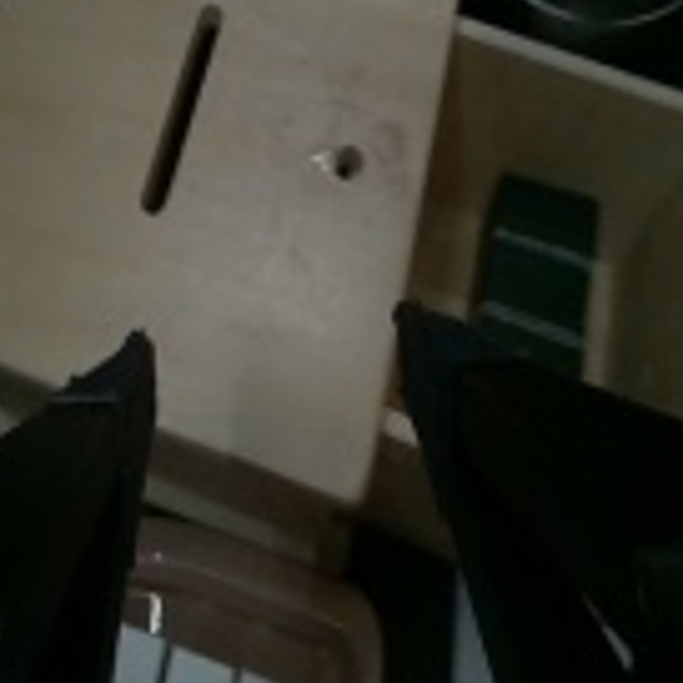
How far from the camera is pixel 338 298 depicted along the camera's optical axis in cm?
23.9

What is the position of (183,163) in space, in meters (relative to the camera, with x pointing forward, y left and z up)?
(0.248, 0.051, 0.043)

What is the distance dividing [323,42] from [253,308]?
7.7cm

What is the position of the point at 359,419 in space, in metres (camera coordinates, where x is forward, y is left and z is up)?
(0.230, -0.005, -0.016)

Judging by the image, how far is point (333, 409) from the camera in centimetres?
23.0

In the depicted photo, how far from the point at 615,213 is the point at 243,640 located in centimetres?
19.9

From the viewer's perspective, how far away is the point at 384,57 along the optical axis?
26.4cm

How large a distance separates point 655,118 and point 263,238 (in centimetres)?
15.1

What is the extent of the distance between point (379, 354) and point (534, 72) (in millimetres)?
114

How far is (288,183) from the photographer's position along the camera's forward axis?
0.248 m

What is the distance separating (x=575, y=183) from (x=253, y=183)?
0.150 metres

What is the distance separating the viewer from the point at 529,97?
30.3cm

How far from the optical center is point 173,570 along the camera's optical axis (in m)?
0.311

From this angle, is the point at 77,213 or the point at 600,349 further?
the point at 600,349

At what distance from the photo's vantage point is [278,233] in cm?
24.4

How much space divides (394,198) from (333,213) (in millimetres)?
20

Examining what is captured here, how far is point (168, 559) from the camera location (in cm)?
31.1

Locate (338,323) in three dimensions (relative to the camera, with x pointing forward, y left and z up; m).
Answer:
(0.237, 0.001, 0.004)

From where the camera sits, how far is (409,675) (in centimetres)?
32.4

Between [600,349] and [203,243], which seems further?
[600,349]

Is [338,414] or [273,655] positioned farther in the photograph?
[273,655]
